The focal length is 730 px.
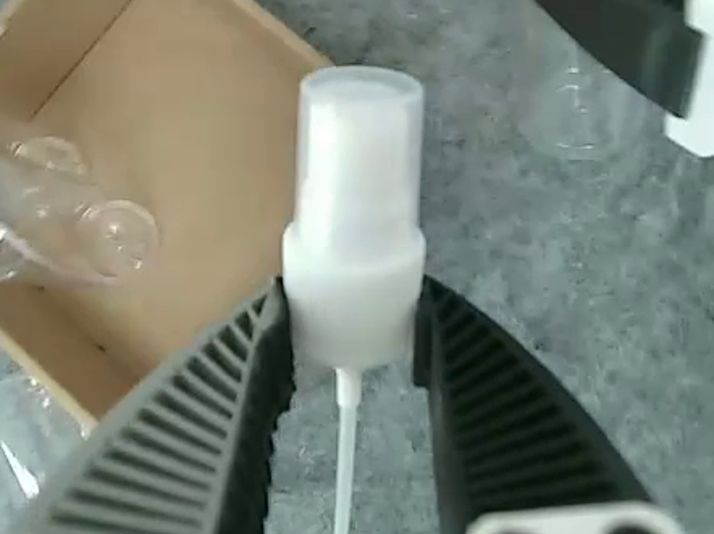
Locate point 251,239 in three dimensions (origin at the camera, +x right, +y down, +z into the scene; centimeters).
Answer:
(-4.7, -1.2, 32.3)

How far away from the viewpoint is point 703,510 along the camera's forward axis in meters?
0.274

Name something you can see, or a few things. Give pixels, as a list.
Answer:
- thin dip tube (341, 496)

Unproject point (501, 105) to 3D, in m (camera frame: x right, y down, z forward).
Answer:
(0.064, -0.071, 0.315)

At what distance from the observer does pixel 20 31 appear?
316 millimetres

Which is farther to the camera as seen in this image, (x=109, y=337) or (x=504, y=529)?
(x=109, y=337)

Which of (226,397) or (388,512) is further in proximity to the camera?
(388,512)

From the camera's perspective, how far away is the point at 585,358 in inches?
11.45

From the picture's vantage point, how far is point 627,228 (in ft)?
0.971

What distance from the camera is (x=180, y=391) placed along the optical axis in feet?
0.346

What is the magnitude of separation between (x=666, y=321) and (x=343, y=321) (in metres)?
0.207

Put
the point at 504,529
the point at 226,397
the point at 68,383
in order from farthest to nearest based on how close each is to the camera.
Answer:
the point at 68,383 → the point at 226,397 → the point at 504,529

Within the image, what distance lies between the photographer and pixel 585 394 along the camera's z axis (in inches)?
11.37

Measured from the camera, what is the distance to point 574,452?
0.300 feet

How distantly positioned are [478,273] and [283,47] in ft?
0.403

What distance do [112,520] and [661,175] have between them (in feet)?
0.888

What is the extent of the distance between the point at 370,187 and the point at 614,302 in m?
0.207

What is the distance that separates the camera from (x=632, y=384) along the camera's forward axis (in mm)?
286
